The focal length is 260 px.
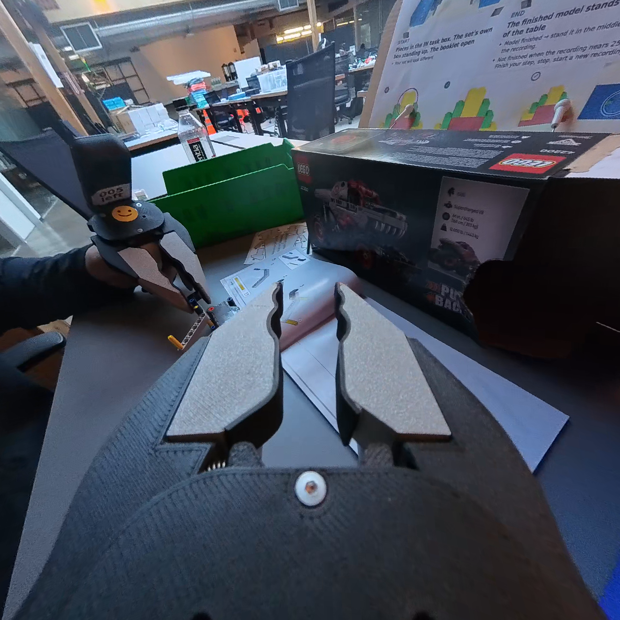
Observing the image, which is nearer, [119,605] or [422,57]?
[119,605]

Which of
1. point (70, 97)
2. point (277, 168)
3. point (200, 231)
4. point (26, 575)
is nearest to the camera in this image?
point (26, 575)

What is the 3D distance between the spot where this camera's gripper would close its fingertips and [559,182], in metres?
0.145

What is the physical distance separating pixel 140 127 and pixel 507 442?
418.2cm

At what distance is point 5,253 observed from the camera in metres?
3.078

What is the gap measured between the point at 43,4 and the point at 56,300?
7206 millimetres

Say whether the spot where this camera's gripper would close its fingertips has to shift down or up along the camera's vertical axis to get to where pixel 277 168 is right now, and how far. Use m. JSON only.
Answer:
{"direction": "up", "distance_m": 0.214}

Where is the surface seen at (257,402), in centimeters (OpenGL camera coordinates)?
(-1.4, -2.5, -7.0)

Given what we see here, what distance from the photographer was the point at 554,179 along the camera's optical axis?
14.0cm

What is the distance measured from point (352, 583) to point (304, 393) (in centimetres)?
19.8

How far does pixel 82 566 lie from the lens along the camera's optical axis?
4.3 cm

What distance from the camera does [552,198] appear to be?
0.145m

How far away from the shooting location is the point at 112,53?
4957 millimetres

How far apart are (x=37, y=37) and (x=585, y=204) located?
6937mm

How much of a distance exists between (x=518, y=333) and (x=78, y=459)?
0.396m

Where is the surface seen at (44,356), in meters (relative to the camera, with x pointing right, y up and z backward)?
(-0.505, -0.088, -0.495)

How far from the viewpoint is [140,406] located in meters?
0.069

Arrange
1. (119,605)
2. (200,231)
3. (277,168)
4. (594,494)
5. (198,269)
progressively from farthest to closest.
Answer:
1. (200,231)
2. (277,168)
3. (198,269)
4. (594,494)
5. (119,605)

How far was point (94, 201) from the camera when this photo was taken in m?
0.285

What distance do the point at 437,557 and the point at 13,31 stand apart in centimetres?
556.0

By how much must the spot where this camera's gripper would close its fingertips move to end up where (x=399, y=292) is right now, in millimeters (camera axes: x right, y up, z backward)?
(100, 6, -136)

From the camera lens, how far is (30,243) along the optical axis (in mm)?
3271

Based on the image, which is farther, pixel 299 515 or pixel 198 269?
pixel 198 269

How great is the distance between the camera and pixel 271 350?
8.8cm

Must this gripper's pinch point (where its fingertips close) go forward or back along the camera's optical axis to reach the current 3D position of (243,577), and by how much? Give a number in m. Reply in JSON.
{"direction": "back", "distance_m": 0.113}

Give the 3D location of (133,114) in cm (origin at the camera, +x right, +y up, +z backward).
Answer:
(-199.7, 221.6, -294.4)
